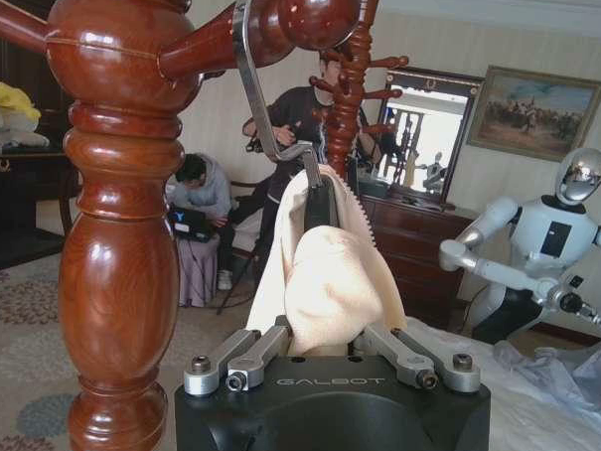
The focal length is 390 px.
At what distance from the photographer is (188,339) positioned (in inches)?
90.11

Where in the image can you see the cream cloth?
(331,271)

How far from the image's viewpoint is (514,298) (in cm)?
176.6

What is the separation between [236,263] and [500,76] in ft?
8.268

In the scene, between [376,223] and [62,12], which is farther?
[376,223]

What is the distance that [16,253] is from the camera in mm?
2698

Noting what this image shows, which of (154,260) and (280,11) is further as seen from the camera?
(154,260)

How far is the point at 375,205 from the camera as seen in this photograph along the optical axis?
302.6 cm

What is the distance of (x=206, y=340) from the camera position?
2311mm

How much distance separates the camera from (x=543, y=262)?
161.0 centimetres

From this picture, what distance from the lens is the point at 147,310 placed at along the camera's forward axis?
0.264 meters

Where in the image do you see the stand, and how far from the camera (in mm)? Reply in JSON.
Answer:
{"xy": [117, 267], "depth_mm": 249}

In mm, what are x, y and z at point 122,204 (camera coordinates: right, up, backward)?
(-113, 14, -247)

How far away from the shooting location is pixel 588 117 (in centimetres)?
292.8

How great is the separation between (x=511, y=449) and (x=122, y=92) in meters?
1.232

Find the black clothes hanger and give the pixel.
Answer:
(321, 200)

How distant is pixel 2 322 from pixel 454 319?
3137mm

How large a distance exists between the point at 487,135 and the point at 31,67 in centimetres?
411.1

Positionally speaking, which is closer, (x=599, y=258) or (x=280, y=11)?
(x=280, y=11)

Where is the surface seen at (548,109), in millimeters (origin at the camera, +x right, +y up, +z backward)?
(1894, 883, -2986)
